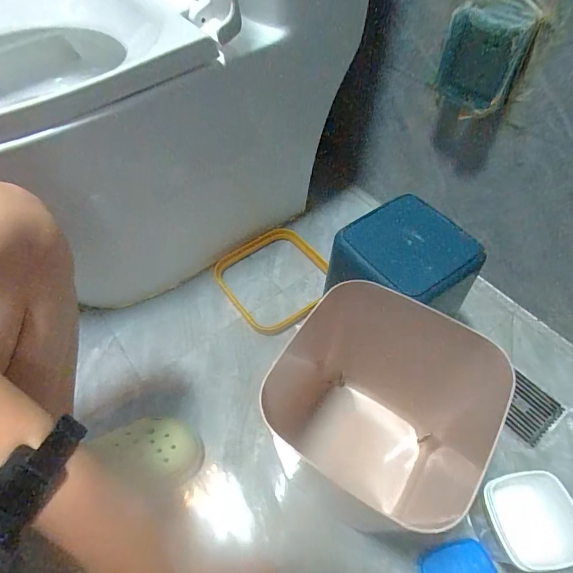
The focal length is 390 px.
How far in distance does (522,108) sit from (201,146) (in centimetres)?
48.2

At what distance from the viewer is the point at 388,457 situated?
597 mm

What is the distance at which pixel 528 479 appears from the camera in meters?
0.493

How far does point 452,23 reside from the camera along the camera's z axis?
1.789ft

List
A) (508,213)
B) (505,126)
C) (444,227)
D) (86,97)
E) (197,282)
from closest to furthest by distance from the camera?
(86,97) → (444,227) → (505,126) → (508,213) → (197,282)

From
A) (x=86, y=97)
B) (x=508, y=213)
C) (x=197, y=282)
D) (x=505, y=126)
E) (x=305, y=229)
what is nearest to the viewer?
(x=86, y=97)

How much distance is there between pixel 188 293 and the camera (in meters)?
0.764

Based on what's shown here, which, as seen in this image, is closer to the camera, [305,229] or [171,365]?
[171,365]

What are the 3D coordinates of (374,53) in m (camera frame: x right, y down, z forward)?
(0.140, -0.373, 0.634)

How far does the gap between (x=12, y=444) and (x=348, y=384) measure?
1.583ft

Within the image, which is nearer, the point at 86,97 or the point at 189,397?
the point at 86,97

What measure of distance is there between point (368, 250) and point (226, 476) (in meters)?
0.392

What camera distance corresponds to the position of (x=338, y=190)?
0.951 m

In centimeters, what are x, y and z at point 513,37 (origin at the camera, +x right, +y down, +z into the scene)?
(27.7, -30.4, 49.0)

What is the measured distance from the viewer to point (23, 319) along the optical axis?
313 mm

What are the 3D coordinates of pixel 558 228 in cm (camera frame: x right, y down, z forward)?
(41.6, -8.8, 61.6)

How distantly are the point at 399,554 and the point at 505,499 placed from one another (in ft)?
0.505

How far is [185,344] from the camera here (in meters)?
0.704

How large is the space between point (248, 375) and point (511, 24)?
0.615 m

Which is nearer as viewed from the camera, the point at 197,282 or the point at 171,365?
the point at 171,365

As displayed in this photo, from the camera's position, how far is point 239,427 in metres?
0.617

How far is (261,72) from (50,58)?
1.340 feet

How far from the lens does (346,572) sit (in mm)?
516
